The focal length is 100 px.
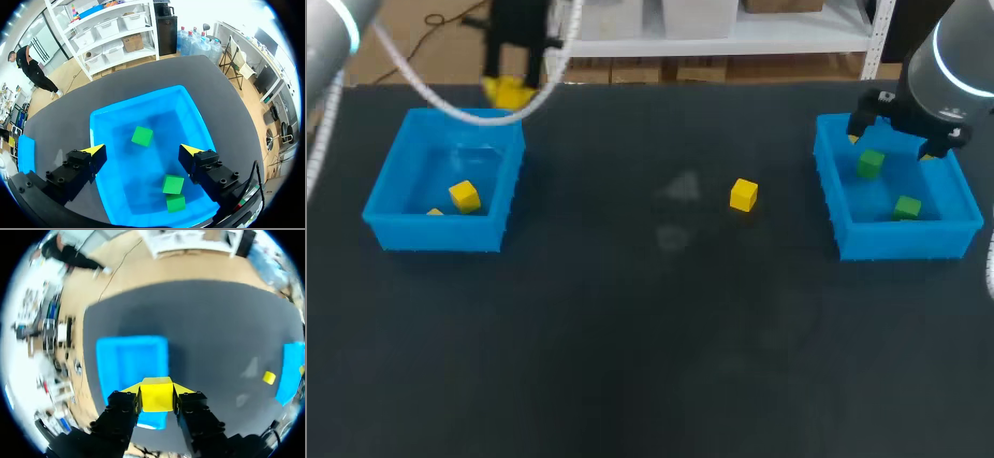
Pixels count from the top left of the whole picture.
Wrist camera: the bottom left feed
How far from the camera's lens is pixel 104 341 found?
215mm

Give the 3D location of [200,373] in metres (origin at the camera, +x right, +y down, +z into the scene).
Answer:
(0.107, 0.066, 0.224)

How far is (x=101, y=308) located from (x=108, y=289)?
4.262 ft

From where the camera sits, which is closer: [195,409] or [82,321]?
[195,409]

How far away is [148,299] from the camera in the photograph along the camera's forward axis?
9.86 inches

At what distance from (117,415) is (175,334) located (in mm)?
208

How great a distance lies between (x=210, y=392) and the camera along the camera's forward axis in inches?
8.56

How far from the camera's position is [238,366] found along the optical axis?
0.640ft

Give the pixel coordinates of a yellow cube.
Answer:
(270,377)

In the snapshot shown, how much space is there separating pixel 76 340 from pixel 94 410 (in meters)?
1.540

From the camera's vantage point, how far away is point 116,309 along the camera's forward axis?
0.917 ft

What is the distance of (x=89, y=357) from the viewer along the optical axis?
32.6cm

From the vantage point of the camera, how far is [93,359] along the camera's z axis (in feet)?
1.047

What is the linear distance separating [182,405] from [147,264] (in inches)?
59.63

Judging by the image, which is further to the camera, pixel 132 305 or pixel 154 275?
pixel 154 275

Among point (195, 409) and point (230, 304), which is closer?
point (195, 409)

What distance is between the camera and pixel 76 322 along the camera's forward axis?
1472 mm

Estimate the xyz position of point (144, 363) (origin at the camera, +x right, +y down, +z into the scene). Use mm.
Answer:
(-32, 45, 258)
